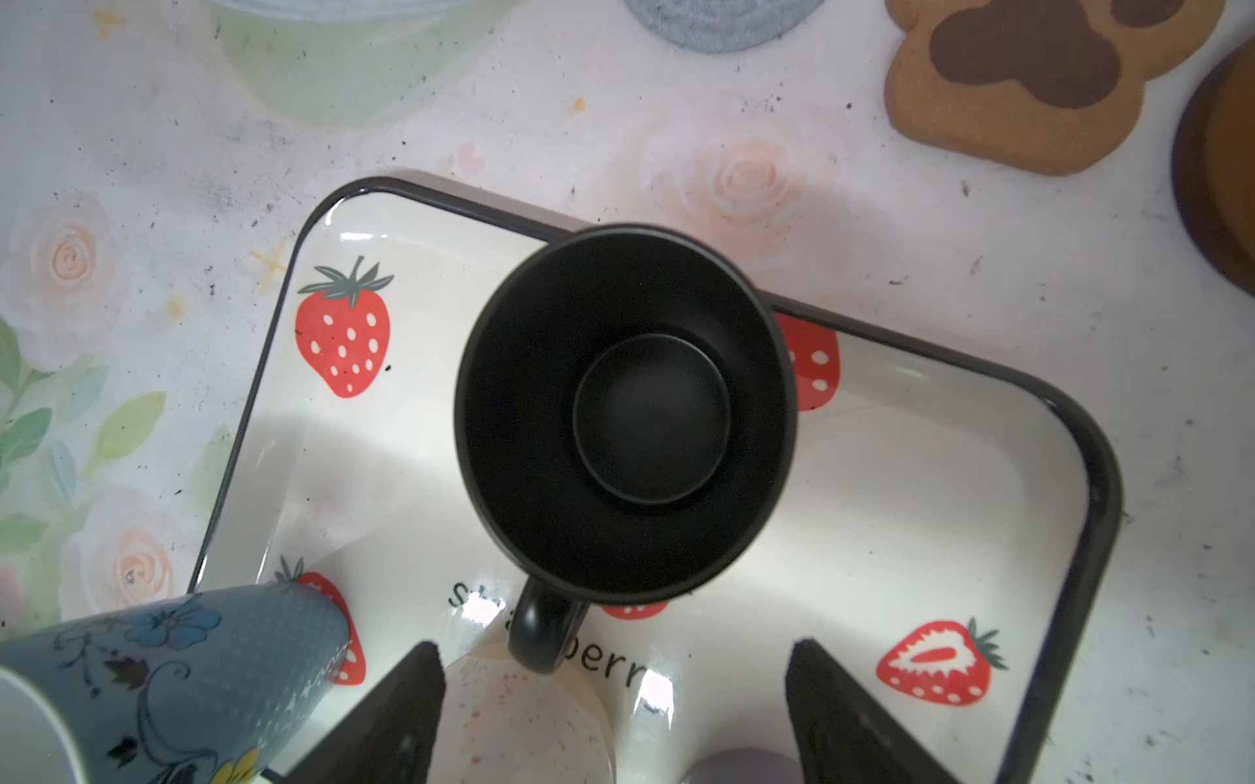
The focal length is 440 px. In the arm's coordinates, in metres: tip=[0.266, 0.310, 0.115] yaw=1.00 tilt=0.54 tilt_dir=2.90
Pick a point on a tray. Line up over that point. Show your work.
Tray: at (930, 548)
Going straight down, the gripper lands at: (653, 546)
Gap right in the picture ≈ 0.110 m
Gap up in the picture ≈ 0.003 m
Picture right, in the arm's axes = (cos(yaw), sin(yaw)) = (cos(1.00), sin(1.00)) = (0.540, 0.841)
Picture up, in the arm's axes = (-sin(yaw), cos(yaw)) = (-0.841, 0.540)
Move = gap right * picture right + gap up * picture up = 0.110 * (0.540, 0.841) + 0.003 * (-0.841, 0.540) = (0.057, 0.094) m
New position = tip + move = (0.266, 0.310) + (0.057, 0.094) = (0.323, 0.404) m
Length of the move = sqrt(0.057^2 + 0.094^2) = 0.110 m
Lined up already (within 0.02 m)? 0.110 >= 0.02, so no
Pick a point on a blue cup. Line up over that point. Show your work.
Blue cup: at (167, 692)
Going straight down, the gripper lands at: (653, 546)
Gap right in the picture ≈ -0.141 m
Gap up in the picture ≈ -0.026 m
Picture right, in the arm's axes = (cos(yaw), sin(yaw)) = (cos(1.00), sin(1.00)) = (0.540, 0.841)
Picture up, in the arm's axes = (-sin(yaw), cos(yaw)) = (-0.841, 0.540)
Move = gap right * picture right + gap up * picture up = -0.141 * (0.540, 0.841) + (-0.026) * (-0.841, 0.540) = (-0.054, -0.133) m
New position = tip + move = (0.266, 0.310) + (-0.054, -0.133) = (0.212, 0.177) m
Length of the move = sqrt((-0.054)^2 + (-0.133)^2) = 0.144 m
Lined up already (within 0.02 m)? 0.144 >= 0.02, so no
